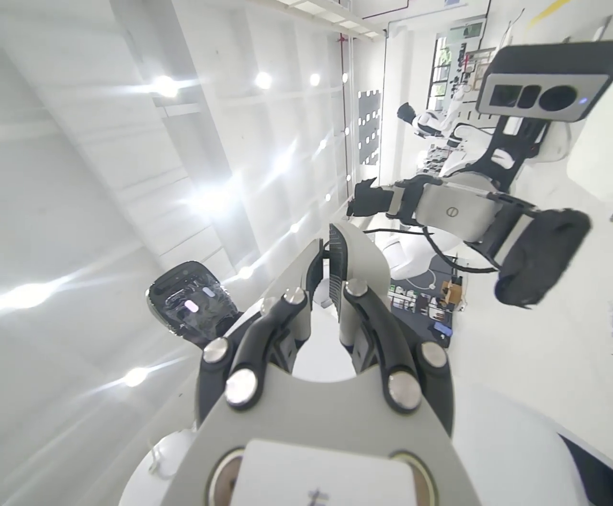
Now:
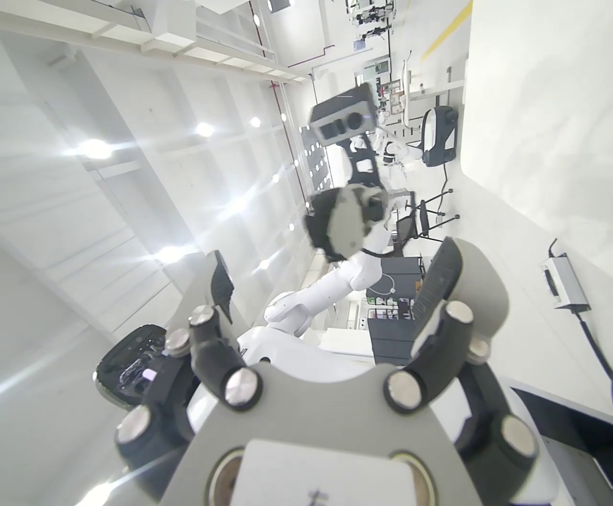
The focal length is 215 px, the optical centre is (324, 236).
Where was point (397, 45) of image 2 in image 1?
[501, 2]
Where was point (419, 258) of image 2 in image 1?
[454, 259]
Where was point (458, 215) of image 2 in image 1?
hidden
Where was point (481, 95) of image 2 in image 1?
out of view
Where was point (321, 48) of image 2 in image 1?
[405, 0]
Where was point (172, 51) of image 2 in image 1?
out of view
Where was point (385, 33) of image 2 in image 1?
out of view
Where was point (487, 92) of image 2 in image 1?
out of view
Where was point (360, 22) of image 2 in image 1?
out of view
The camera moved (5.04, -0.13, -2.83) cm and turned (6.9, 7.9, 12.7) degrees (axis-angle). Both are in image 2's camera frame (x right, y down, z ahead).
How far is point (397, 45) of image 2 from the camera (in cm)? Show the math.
Same point in image 1: (501, 2)
Lens distortion: small
With the camera's turn undone = (501, 2) rotated by (-6.9, -7.9, -12.7) degrees = (399, 43)
Disparity in x = 399 - 397 = 2 px, too small to triangulate
Depth by eye ~ 503.0 cm
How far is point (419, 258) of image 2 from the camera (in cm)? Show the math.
Same point in image 1: (454, 259)
Lens distortion: small
With the camera's turn undone = (454, 259) rotated by (-6.9, -7.9, -12.7) degrees = (422, 258)
Disparity in x = 422 - 419 = 3 px, too small to triangulate
Depth by eye ~ 454.6 cm
